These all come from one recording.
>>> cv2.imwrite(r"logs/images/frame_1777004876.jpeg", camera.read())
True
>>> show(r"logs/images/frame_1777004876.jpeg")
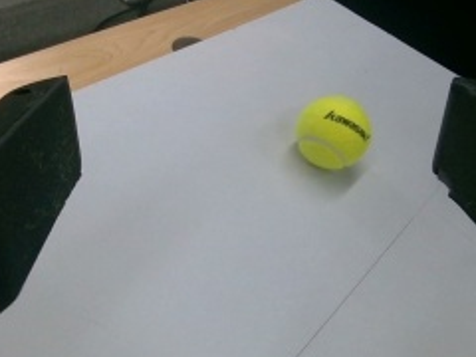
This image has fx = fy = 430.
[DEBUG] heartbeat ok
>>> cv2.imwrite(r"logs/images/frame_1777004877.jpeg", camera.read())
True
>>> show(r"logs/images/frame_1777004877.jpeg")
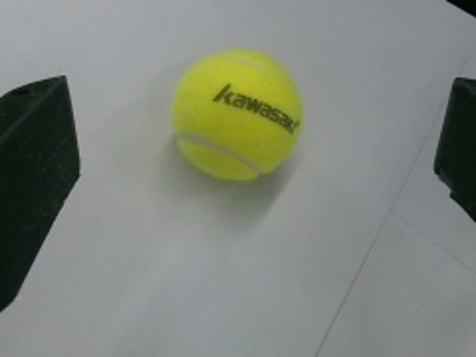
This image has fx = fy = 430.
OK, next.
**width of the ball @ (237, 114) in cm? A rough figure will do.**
I'd put it at 6 cm.

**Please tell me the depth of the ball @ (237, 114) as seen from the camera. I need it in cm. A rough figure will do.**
That's 19 cm.

